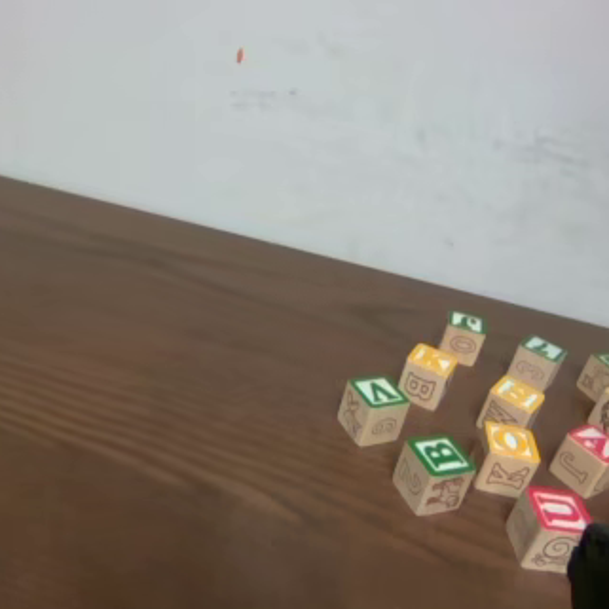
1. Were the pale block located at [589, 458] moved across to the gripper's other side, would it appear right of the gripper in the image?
no
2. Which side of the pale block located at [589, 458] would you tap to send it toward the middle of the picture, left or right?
right
